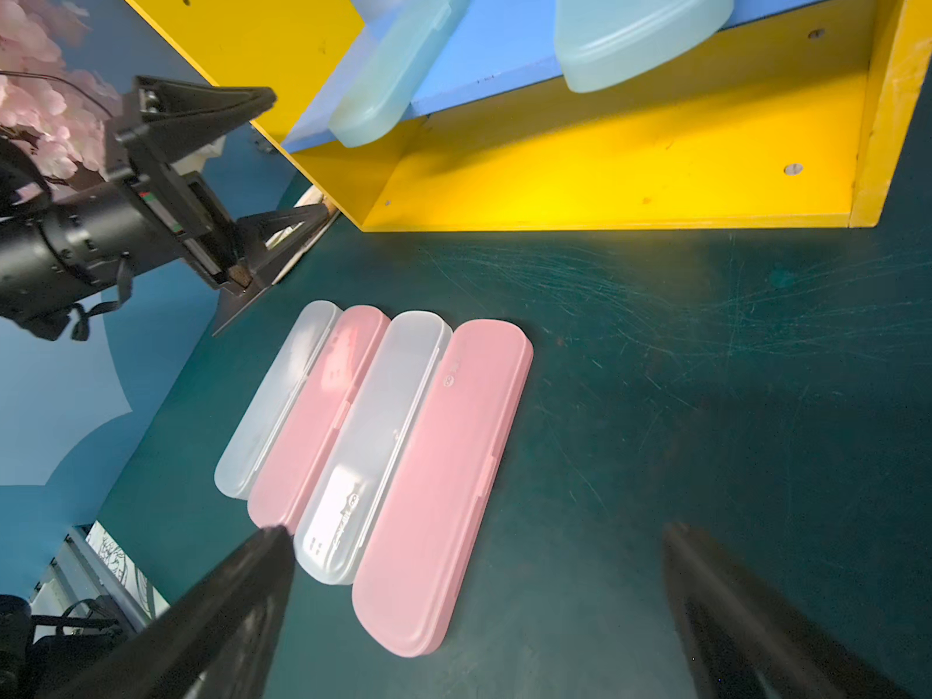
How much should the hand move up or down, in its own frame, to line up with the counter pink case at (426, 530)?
down by 14.7 centimeters
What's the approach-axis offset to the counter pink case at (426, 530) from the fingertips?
12.0 centimeters
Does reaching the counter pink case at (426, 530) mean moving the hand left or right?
left
